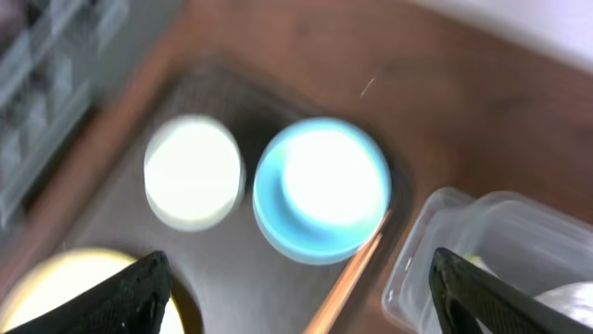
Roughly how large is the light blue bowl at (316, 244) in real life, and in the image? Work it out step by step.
Real size: about 15.7 cm
Edge pixels: (292, 258), (349, 123)
Size in pixels = sqrt((349 - 292)^2 + (258 - 123)^2) = 147 px
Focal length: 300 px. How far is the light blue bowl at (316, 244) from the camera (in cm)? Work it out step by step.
Distance from the camera = focal length * real size / size in pixels = 300 * 15.7 / 147 = 32.0 cm
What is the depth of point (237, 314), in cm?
30.3
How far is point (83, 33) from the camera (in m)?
0.270
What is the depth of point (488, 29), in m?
0.350
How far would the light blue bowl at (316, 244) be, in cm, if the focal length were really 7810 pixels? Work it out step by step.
Distance from the camera = focal length * real size / size in pixels = 7810 * 15.7 / 147 = 834.1 cm
